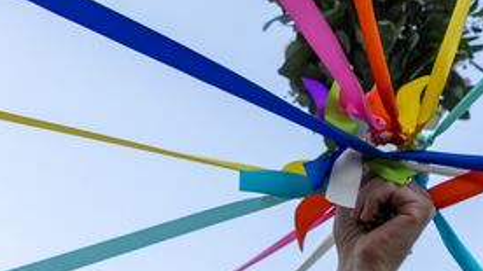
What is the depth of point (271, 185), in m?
2.463
